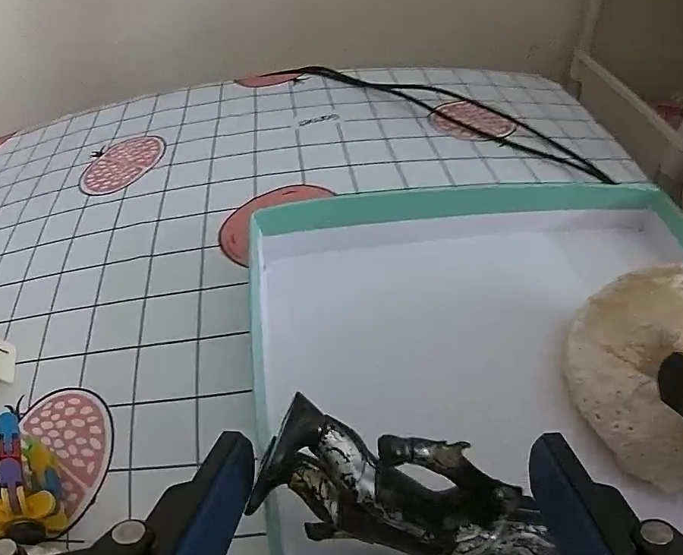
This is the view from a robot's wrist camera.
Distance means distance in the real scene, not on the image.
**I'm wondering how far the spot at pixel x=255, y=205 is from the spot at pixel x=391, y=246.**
They're about 8.5 cm apart.

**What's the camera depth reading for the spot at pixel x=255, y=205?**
Looks like 26.1 cm.

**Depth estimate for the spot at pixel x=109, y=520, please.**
14.4 cm or so.

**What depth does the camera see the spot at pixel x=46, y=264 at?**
Somewhere near 23.8 cm.

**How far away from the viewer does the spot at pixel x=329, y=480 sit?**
Depth: 10.4 cm.

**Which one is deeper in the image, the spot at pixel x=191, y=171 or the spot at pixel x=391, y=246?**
The spot at pixel x=191, y=171 is more distant.

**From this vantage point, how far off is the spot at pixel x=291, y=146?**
Its depth is about 30.3 cm.

